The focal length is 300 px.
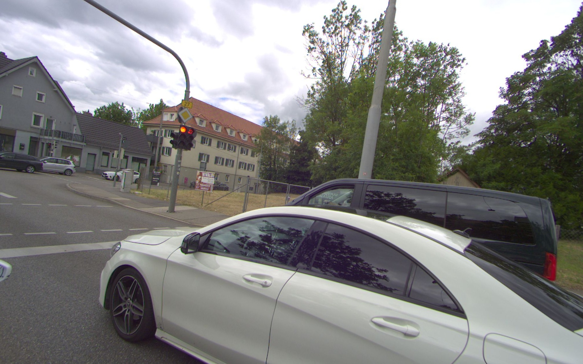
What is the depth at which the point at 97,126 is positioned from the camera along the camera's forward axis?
3965 cm

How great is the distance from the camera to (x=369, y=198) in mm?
4481

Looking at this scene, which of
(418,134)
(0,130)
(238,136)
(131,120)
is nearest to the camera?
(418,134)

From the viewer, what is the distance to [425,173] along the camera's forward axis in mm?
12672

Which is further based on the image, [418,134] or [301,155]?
[301,155]

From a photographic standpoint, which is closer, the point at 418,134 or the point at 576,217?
the point at 418,134

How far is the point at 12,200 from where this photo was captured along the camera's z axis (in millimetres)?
9533

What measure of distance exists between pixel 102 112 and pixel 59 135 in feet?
42.1

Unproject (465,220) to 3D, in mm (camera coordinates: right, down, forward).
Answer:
(2206, 374, 3828)

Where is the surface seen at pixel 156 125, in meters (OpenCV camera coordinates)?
(-23.03, -10.53, 50.68)

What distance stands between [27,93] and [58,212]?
3709 cm

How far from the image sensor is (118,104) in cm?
4936

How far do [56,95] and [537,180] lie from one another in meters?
49.4

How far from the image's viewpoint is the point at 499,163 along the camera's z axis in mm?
20087

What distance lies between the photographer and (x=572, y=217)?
18717 mm

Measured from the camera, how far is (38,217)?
295 inches

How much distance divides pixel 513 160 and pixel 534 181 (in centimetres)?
184

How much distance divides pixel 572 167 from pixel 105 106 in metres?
59.9

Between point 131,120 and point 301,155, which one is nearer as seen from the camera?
point 301,155

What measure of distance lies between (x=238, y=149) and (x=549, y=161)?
49.5 meters

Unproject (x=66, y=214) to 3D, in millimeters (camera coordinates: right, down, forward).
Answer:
(-6410, 655, 8470)

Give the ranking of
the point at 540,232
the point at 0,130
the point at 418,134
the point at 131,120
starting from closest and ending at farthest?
the point at 540,232 < the point at 418,134 < the point at 0,130 < the point at 131,120

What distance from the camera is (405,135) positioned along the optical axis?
11.6 metres
